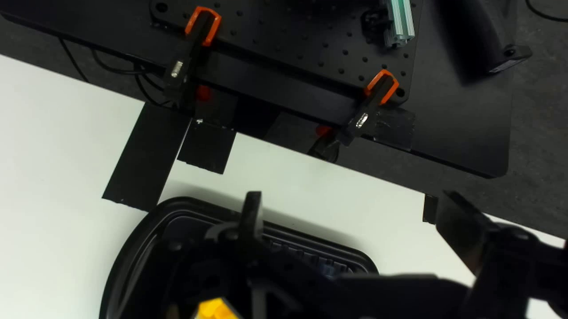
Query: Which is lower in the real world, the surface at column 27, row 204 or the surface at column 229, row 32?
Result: The surface at column 27, row 204
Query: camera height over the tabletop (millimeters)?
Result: 339 millimeters
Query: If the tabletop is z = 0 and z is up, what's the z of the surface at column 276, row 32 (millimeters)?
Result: 22 millimeters
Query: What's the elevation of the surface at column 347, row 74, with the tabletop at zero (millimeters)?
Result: 19 millimeters
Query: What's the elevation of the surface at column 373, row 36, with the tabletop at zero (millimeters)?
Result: 17 millimeters
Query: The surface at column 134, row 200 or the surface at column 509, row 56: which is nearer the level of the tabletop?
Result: The surface at column 134, row 200
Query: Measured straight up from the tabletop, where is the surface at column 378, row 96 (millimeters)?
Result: 40 millimeters
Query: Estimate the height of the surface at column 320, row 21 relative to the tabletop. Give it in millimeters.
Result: 20 millimeters
